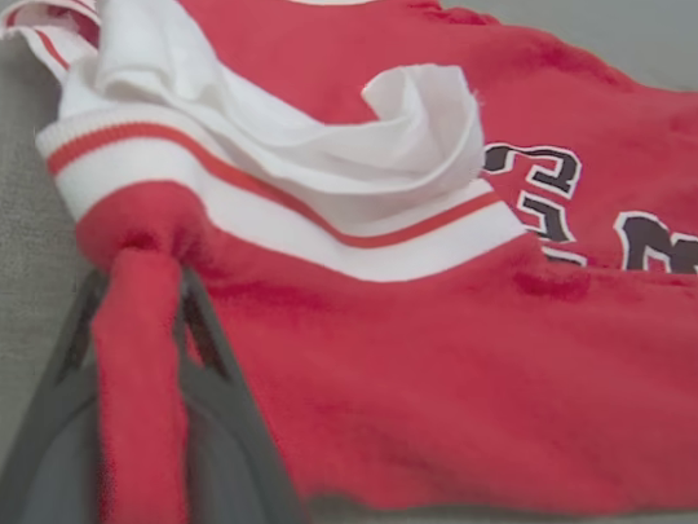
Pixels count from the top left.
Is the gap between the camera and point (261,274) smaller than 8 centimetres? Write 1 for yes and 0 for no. 0
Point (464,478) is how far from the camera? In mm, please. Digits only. 162
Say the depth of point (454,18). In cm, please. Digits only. 31.6
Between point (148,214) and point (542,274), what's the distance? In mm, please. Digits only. 143
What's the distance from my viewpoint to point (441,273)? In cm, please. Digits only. 17.6
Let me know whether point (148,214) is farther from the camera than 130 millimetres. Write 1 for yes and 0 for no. 0
